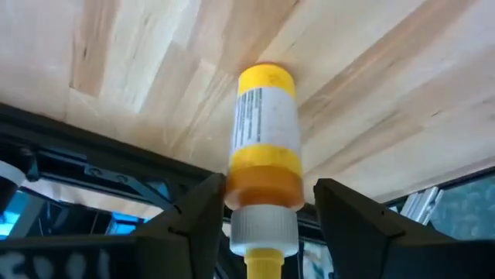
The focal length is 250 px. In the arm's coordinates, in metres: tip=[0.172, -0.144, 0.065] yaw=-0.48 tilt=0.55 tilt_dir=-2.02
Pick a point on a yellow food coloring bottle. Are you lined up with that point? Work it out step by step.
Yellow food coloring bottle: at (263, 132)
Spot straight below the gripper: (272, 185)
Error right in the image ≈ -0.004 m
Error up in the image ≈ 0.015 m
Image right, in the arm's axes = (cos(yaw), sin(yaw)) = (cos(-0.48), sin(-0.48)) = (0.887, -0.462)
Image up, in the arm's axes = (-sin(yaw), cos(yaw)) = (0.462, 0.887)
Move = error right × image right + error up × image up = -0.004 × (0.887, -0.462) + 0.015 × (0.462, 0.887) = (0.003, 0.015) m
New position = tip + move = (0.172, -0.144) + (0.003, 0.015) = (0.175, -0.129) m
Distance to move = √(0.003² + 0.015²) = 0.015 m
Lined up (within 0.02 m)? 0.015 < 0.02, so yes
